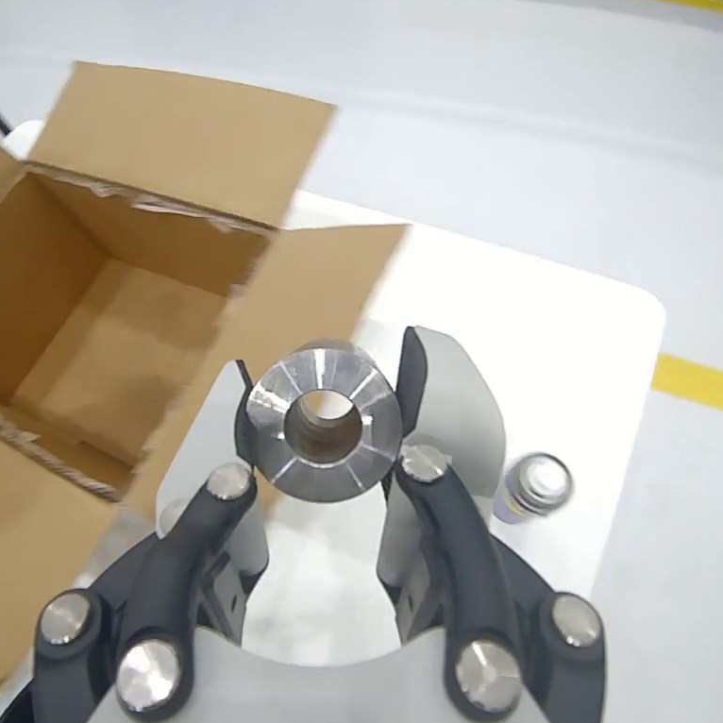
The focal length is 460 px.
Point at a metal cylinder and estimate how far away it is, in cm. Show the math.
Position in the image: (343, 453)
Endpoints: (309, 344), (340, 500)
Span in pixels = √((340 - 309)² + (500 - 344)²) = 159 px
True span ≈ 3.9 cm
Depth = focal length · true span / span in pixels = 460 · 3.9 / 159 = 11.3 cm
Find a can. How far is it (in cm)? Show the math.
Position in the image: (536, 484)
Endpoints: (522, 456), (538, 516)
Span in pixels = √((538 - 522)² + (516 - 456)²) = 62 px
True span ≈ 4.6 cm
Depth = focal length · true span / span in pixels = 460 · 4.6 / 62 = 34.1 cm
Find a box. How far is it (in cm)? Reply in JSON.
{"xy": [54, 311], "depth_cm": 53.1}
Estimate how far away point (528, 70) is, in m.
1.565
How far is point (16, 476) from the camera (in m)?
0.292
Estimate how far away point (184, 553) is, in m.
0.074
